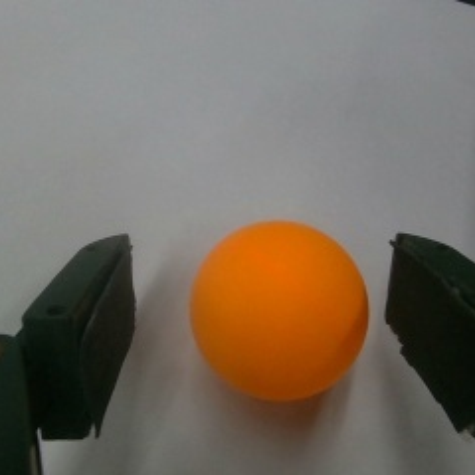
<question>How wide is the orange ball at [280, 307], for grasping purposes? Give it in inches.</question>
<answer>1.5 in</answer>
